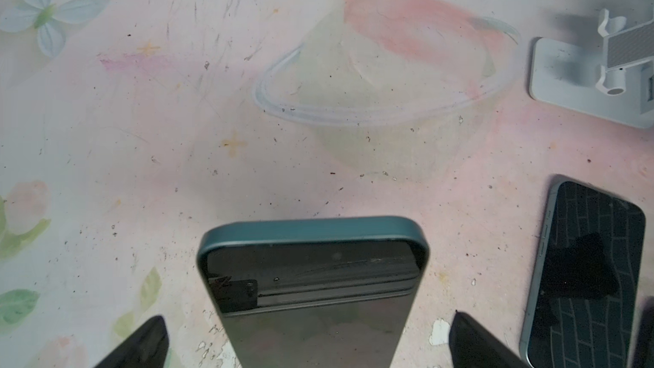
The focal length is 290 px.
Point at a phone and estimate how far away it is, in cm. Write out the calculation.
Location: (313, 287)
Opposite edges: (217, 310), (412, 303)
Span in pixels = sqrt((412 - 217)**2 + (310 - 303)**2) = 195 px
True span ~ 6.7 cm
Distance = focal length * true span / span in pixels = 290 * 6.7 / 195 = 10.0 cm
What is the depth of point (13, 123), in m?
0.284
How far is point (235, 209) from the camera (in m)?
0.257
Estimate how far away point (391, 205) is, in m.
0.255
